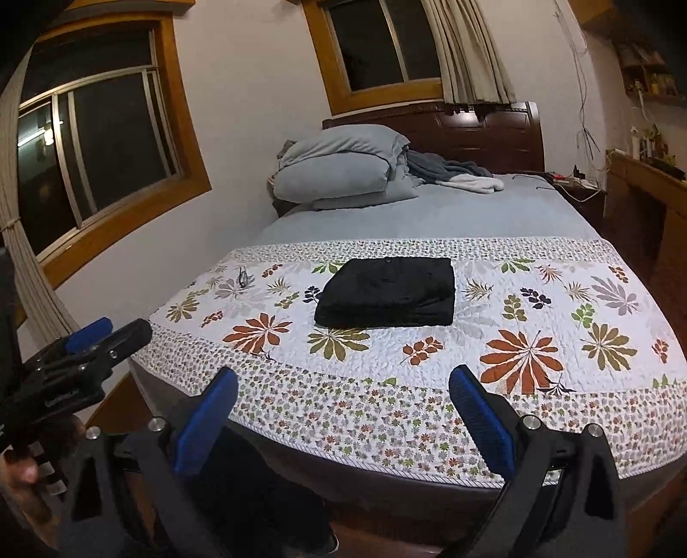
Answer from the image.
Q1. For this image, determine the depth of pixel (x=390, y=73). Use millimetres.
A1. 1655 millimetres.

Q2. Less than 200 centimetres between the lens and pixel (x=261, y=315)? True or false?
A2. True.

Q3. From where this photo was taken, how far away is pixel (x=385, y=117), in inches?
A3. 70.6 inches.

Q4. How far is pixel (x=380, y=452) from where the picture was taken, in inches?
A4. 13.6 inches.

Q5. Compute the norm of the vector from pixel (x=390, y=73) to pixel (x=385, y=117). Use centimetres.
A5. 47.8 centimetres.

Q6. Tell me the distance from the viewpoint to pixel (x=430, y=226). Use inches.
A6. 40.1 inches.

